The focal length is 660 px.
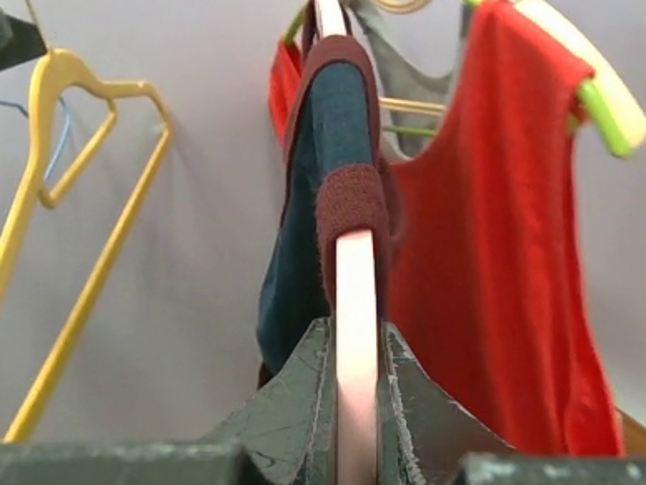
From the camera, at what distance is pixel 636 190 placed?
0.624 metres

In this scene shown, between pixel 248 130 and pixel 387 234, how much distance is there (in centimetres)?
55.4

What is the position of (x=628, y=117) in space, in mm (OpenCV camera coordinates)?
(149, -61, 312)

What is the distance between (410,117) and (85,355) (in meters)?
0.406

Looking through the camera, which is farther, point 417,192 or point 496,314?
point 417,192

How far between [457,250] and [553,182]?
11.3 cm

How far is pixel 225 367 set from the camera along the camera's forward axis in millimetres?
746

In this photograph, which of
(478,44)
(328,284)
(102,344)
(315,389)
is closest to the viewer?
(315,389)

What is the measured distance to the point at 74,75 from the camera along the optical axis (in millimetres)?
431

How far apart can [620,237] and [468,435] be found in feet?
2.150

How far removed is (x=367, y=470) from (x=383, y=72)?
48.7 cm

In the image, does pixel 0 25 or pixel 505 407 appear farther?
pixel 505 407

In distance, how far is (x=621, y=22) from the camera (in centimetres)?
57.1

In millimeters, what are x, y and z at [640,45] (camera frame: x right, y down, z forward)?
(280, -174, 563)

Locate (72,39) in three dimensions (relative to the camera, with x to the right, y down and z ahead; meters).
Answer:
(-0.213, -0.173, 0.572)

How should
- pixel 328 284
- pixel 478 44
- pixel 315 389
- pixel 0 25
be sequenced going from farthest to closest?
pixel 478 44 → pixel 0 25 → pixel 328 284 → pixel 315 389

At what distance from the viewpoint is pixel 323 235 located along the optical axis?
0.124 m

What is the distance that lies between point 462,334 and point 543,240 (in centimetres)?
12.9

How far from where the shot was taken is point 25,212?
0.334 m

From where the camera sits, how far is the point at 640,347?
690 mm

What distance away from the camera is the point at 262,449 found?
3.01 inches

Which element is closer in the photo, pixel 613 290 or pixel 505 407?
pixel 505 407

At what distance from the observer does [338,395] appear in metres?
0.101
